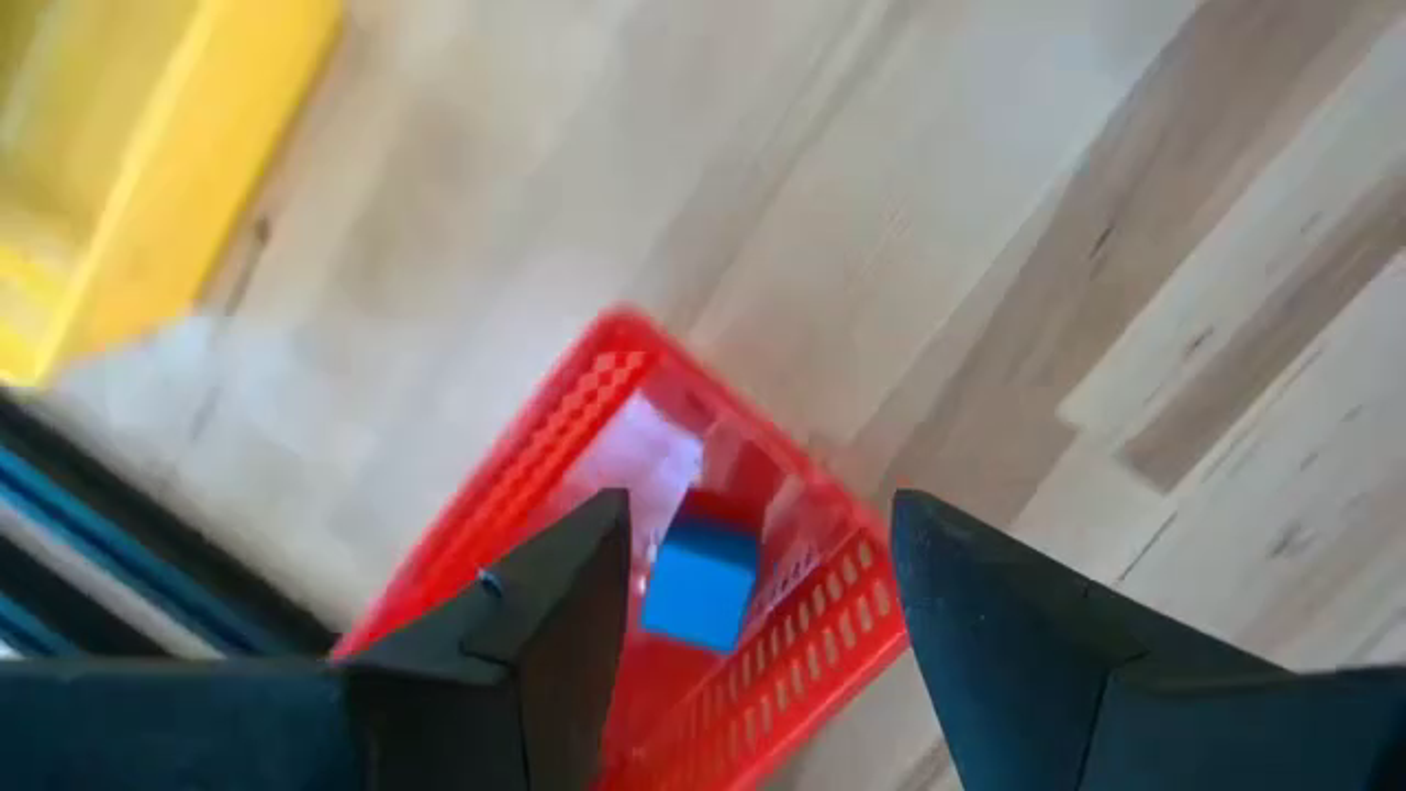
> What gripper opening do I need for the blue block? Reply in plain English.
The physical width of the blue block comes out to 3.0 centimeters.
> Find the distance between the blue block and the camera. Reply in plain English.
The blue block appears at a camera distance of 21.5 centimeters.
